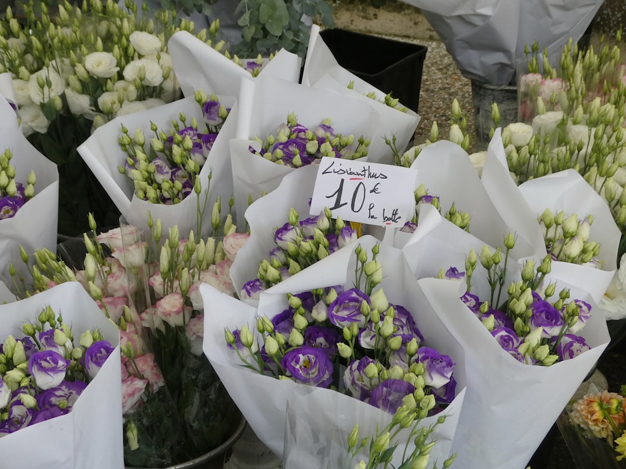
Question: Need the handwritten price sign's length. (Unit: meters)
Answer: 0.13

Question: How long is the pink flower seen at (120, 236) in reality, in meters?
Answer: 0.06

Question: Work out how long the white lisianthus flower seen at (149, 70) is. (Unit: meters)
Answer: 0.07

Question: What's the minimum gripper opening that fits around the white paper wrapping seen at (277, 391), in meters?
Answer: 0.28

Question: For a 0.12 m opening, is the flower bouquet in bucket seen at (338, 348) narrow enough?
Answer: no

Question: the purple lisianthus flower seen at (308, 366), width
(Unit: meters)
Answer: 0.06

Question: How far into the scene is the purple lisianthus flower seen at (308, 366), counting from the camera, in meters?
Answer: 1.12

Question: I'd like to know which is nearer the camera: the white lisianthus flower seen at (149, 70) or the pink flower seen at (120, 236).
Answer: pink flower

